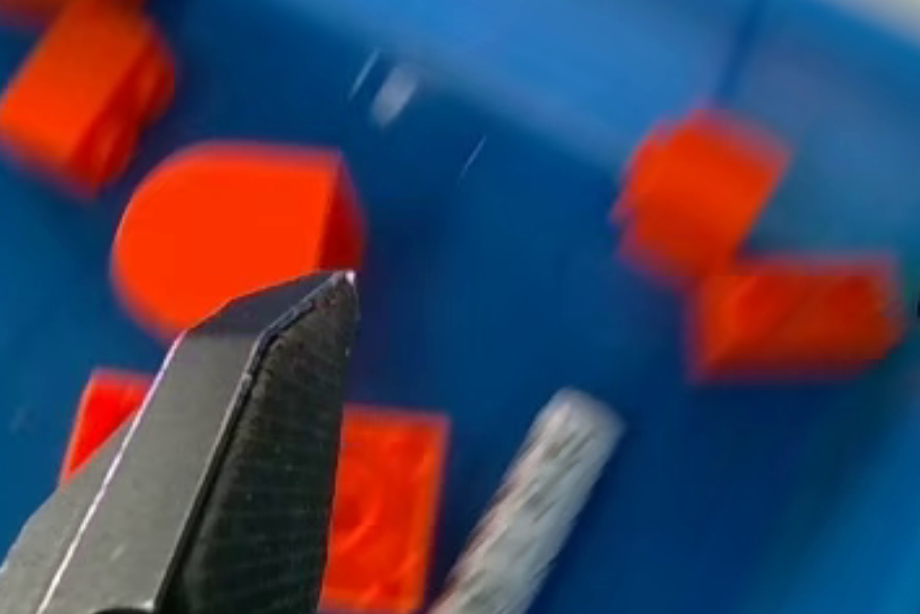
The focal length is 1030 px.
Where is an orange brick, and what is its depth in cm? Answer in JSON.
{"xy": [94, 79], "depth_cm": 20.2}
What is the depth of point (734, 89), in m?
0.203
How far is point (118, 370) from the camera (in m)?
0.195
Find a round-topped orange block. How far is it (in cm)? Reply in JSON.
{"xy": [227, 222], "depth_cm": 17.8}
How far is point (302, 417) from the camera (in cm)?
8.2
